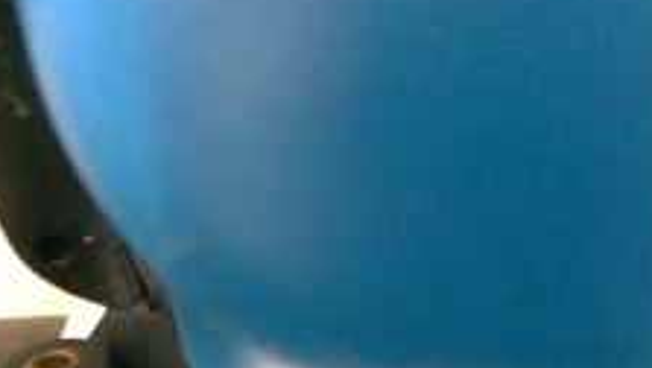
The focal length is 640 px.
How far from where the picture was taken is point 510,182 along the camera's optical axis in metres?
0.046

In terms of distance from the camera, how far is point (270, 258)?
0.051m

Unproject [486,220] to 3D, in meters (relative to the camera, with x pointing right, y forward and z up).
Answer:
(0.012, 0.047, -0.003)

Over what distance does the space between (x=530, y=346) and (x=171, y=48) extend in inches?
1.46

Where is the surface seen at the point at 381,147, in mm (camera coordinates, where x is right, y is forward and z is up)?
(4, 46, 3)

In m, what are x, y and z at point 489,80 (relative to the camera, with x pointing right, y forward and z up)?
(0.011, 0.043, 0.007)

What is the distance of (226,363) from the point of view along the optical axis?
0.064 m

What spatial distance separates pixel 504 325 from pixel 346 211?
0.053ft

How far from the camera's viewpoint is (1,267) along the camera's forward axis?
1.069 meters

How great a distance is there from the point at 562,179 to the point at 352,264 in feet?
0.056

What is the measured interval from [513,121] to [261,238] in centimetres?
2.1

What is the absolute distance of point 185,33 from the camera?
0.046 m

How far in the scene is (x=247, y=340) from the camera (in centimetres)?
5.8

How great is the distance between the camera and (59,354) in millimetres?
80

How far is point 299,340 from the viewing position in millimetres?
55

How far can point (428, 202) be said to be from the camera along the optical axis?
0.047 meters

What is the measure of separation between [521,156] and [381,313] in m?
0.017
